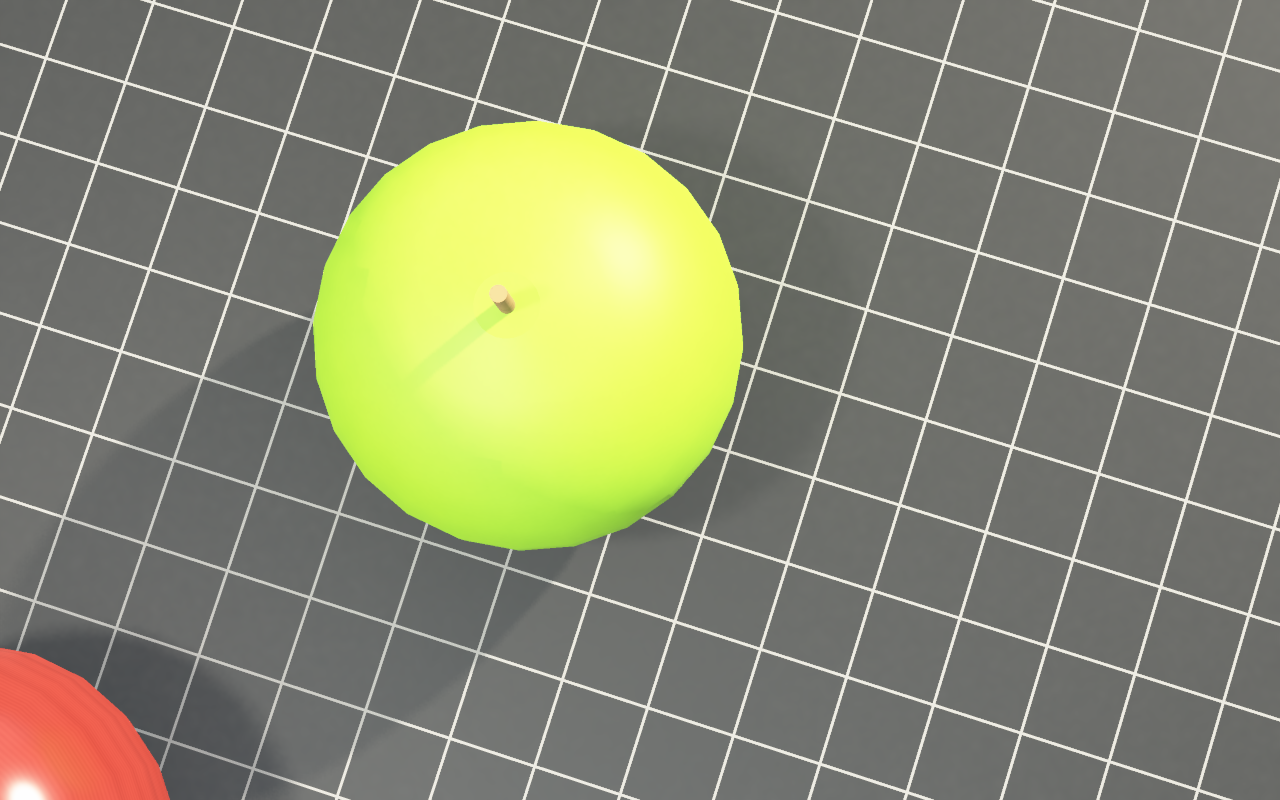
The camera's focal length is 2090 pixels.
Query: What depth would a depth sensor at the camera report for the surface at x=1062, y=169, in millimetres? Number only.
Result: 355
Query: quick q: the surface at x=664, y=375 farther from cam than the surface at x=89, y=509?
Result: No.
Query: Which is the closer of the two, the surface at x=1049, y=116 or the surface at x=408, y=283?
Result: surface at x=408, y=283
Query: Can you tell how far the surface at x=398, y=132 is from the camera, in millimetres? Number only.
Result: 362
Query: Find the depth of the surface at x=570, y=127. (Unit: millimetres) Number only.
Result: 316
